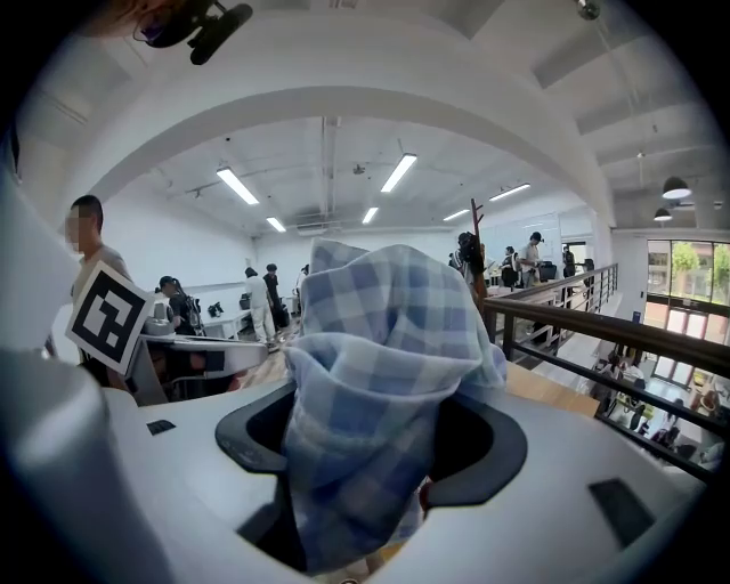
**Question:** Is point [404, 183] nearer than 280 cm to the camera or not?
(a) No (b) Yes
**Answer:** (a)

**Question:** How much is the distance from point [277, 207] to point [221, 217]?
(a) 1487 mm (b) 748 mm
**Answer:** (a)

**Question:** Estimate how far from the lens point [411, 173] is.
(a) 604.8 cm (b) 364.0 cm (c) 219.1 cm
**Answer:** (b)

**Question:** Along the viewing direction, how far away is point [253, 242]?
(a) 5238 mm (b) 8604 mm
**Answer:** (a)

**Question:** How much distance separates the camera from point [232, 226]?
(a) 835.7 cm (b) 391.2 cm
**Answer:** (b)

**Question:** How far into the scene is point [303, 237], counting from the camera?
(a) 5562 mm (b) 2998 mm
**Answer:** (a)

